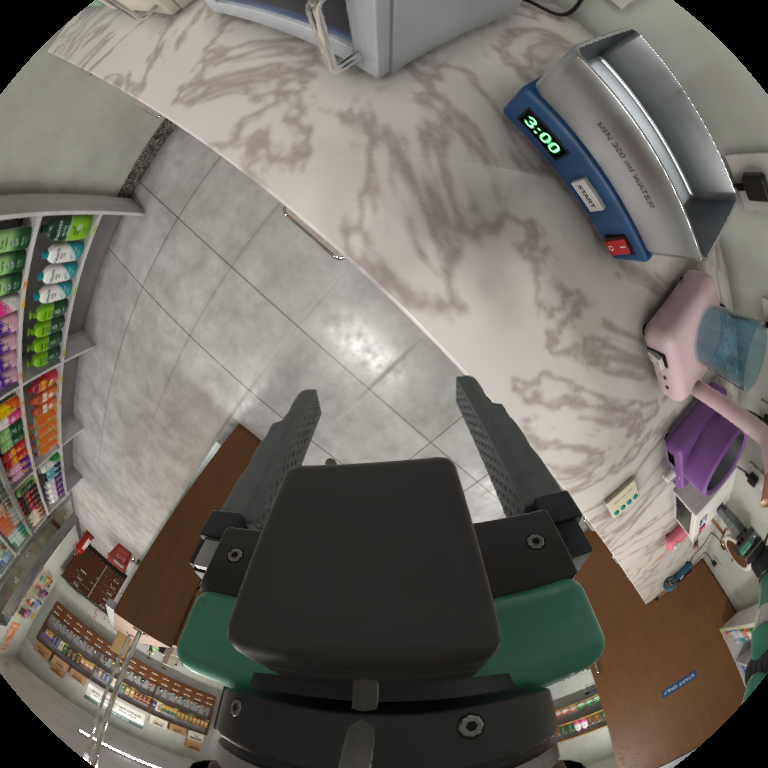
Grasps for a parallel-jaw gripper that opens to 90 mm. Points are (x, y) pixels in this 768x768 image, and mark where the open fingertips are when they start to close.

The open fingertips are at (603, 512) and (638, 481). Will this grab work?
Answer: Yes

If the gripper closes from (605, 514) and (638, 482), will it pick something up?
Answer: Yes

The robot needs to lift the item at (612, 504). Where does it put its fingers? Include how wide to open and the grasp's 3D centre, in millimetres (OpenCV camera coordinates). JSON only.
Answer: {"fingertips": [[602, 508], [638, 481]], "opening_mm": 90, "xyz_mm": [437, 205, 380]}

